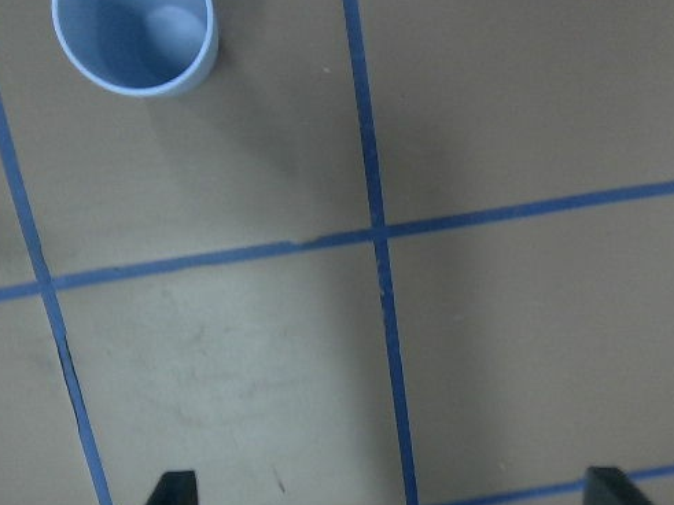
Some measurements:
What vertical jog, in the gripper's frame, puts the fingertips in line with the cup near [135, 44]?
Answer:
Up 161 mm.
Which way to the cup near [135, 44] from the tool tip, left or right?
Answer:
Left.
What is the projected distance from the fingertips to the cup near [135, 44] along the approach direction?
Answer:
About 285 mm.
